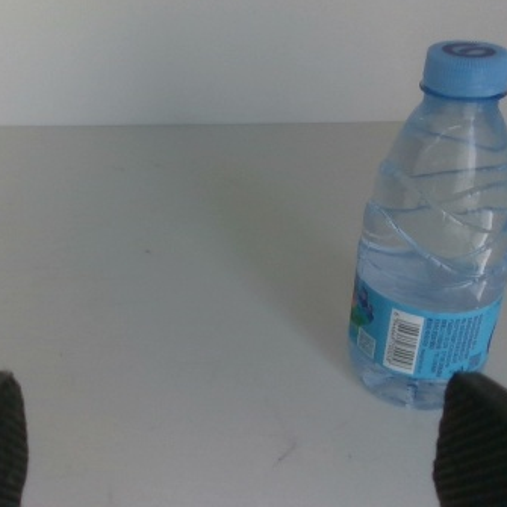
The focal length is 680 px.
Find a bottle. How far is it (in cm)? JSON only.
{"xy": [436, 244], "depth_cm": 27.4}
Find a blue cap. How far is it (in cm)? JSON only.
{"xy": [466, 65], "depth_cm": 24.6}
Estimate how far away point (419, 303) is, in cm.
28.5
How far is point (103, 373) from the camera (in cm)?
35.1
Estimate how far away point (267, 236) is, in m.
0.467
